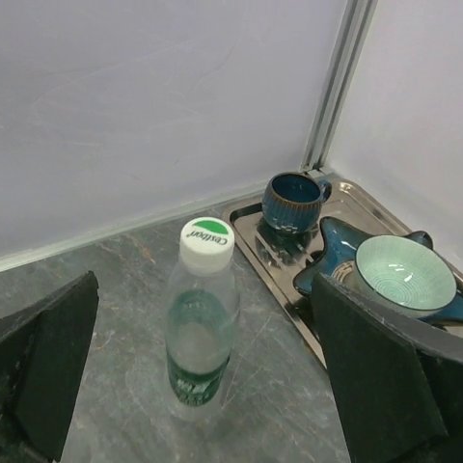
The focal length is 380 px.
(1) After rotating the image 180 degrees, is the bottle near column 203, row 338 on the right or left of the dark blue cup?
Solution: Right.
(2) If the image is turned a quarter turn clockwise, does the bottle near column 203, row 338 end up higher or lower than the dark blue cup?
Solution: Higher.
(3) Is the pale green bowl near column 404, row 275 closer to the image's right edge than to its left edge?
Solution: Yes.
